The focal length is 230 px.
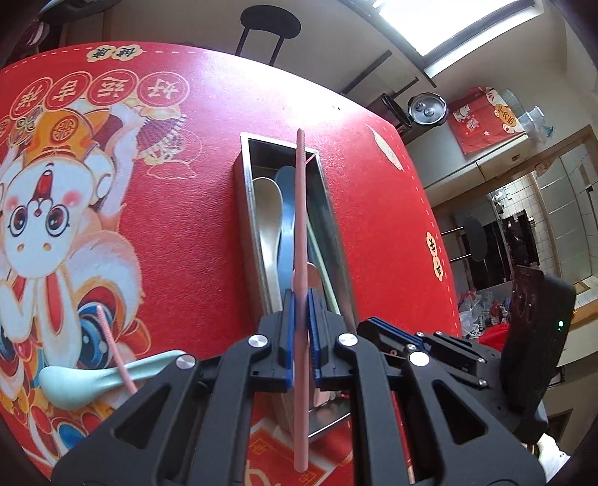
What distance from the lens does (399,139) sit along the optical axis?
1.882 feet

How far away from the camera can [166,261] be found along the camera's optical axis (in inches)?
6.57

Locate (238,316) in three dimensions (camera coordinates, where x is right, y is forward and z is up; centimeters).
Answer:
(-5.2, 18.7, -6.6)

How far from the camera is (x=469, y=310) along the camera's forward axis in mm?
1976

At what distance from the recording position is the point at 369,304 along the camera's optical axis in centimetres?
28.5

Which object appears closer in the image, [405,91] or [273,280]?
[273,280]

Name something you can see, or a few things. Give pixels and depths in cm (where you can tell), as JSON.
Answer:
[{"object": "pink chopstick", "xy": [299, 209], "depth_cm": 14.0}, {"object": "cartoon rabbit", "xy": [45, 224]}, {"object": "mint spoon", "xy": [78, 381]}, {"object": "steel utensil tray", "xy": [245, 209], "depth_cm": 19.9}]

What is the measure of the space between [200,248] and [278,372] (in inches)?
5.77

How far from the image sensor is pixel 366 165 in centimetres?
39.9

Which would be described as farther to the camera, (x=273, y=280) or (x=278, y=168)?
(x=278, y=168)

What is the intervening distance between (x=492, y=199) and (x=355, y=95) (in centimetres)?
263.8

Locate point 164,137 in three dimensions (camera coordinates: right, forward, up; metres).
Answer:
(-0.141, 0.195, 0.109)

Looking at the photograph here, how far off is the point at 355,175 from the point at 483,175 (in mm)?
1766

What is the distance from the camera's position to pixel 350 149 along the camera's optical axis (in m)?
0.39

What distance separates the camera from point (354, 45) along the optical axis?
2.881ft

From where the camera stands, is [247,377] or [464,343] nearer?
[247,377]

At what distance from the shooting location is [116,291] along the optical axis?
0.13 metres

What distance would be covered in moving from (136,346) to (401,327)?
339 millimetres
